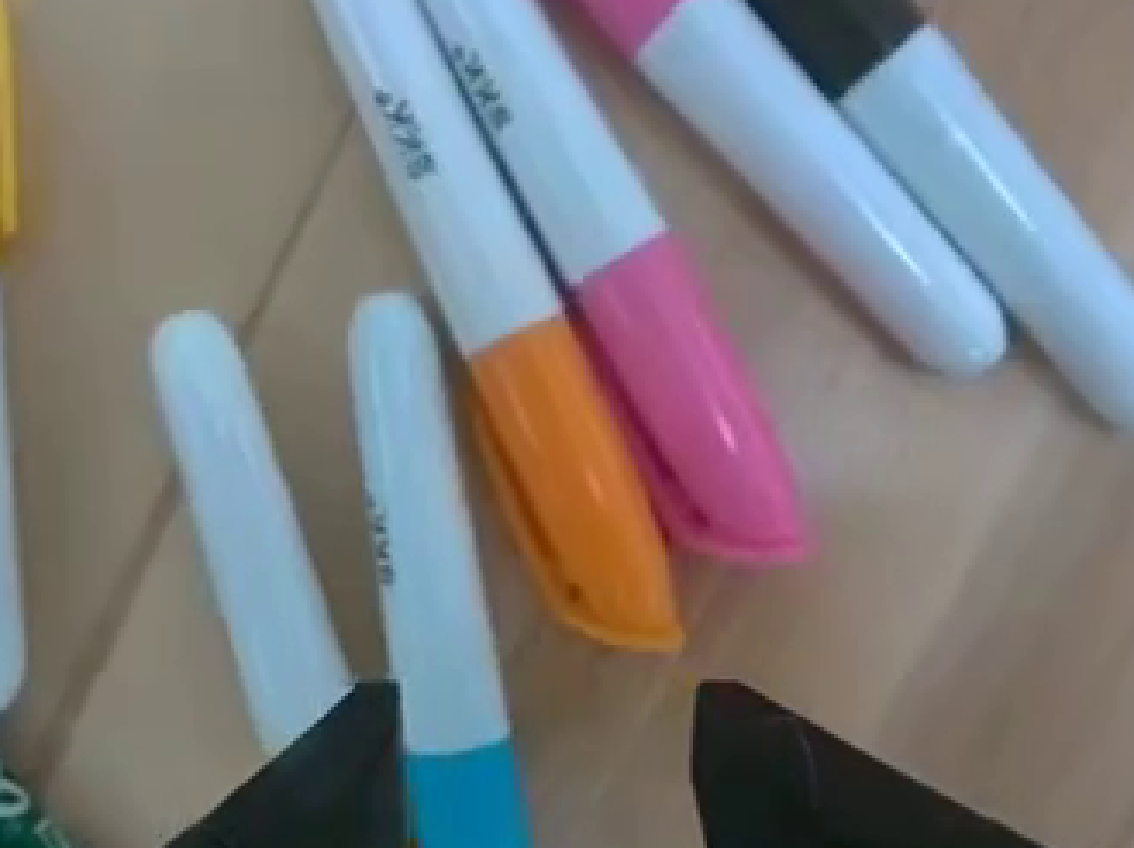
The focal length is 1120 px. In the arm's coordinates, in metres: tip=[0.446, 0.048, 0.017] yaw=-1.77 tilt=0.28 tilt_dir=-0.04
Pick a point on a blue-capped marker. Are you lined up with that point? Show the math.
Blue-capped marker: pixel (463, 780)
Where the gripper would land: (538, 664)
Offset right in the picture ~ -0.009 m
Offset up in the picture ~ -0.011 m
Picture right, in the arm's axes = (cos(yaw), sin(yaw)) = (cos(-1.77), sin(-1.77)) = (-0.198, -0.980)
Picture up, in the arm's axes = (-sin(yaw), cos(yaw)) = (0.980, -0.198)
Move = offset right * picture right + offset up * picture up = -0.009 * (-0.198, -0.980) + (-0.011) * (0.980, -0.198) = (-0.009, 0.011) m
New position = tip + move = (0.446, 0.048) + (-0.009, 0.011) = (0.437, 0.059) m
Length of the move = sqrt((-0.009)**2 + 0.011**2) = 0.014 m
Lined up (within 0.02 m)? 0.014 < 0.02, so yes
